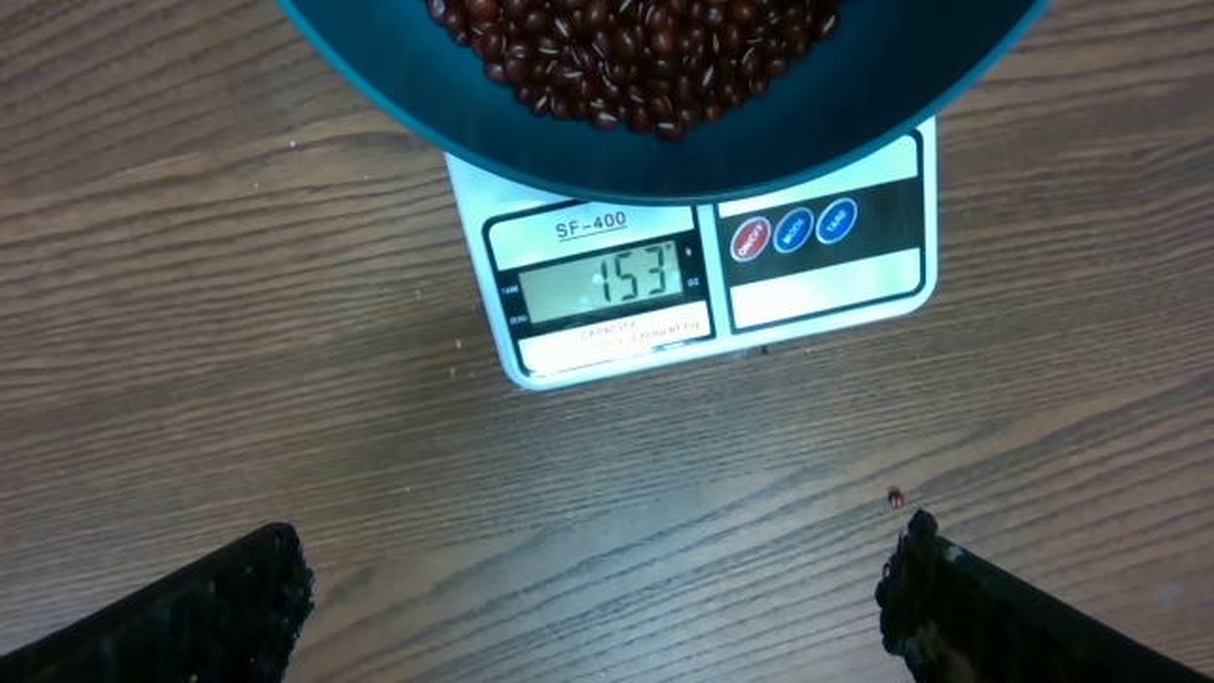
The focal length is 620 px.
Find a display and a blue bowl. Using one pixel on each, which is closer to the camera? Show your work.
Display: at (630, 276), depth: about 20.5 cm
Blue bowl: at (913, 48), depth: about 13.6 cm
Compare the depths: 13.6 < 20.5
Closer to the camera: blue bowl
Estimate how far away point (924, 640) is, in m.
0.090
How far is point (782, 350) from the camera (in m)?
0.230
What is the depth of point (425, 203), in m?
0.215
